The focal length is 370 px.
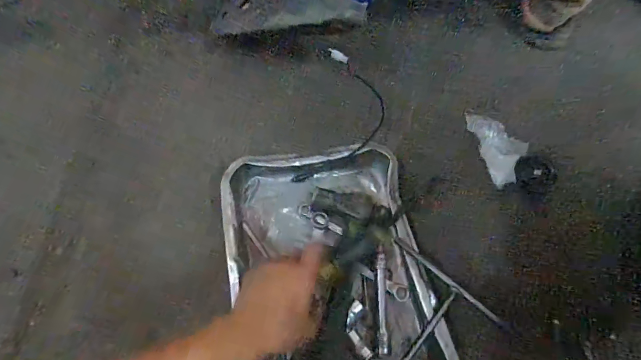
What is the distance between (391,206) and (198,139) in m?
0.399

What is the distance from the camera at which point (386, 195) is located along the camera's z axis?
0.537m

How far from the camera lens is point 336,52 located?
65.2 centimetres

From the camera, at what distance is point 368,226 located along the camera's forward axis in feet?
1.673

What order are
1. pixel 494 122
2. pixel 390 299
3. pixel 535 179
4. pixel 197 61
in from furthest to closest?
pixel 197 61 → pixel 494 122 → pixel 535 179 → pixel 390 299

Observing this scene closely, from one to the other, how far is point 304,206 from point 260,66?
292 millimetres

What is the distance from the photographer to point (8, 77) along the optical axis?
72.9 centimetres

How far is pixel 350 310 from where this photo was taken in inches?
18.52

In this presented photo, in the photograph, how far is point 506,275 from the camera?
46.9cm

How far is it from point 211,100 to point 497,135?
0.508m

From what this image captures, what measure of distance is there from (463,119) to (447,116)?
0.027 m

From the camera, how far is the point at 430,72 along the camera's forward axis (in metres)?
0.649

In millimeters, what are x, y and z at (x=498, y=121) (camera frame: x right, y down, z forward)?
(294, -98, 608)

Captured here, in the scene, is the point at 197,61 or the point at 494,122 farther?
the point at 197,61

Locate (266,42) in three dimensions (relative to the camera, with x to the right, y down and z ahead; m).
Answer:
(-0.097, -0.245, 0.656)

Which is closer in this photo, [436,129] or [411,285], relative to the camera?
[411,285]

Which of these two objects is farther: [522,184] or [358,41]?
[358,41]

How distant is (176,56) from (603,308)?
71.9cm

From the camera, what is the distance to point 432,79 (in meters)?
0.648

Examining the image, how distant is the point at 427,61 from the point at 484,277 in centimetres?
37.5

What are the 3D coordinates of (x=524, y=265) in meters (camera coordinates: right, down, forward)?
(0.253, 0.106, 0.458)

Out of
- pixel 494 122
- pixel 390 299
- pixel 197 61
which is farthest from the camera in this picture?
pixel 197 61

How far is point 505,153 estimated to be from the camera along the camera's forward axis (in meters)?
0.580
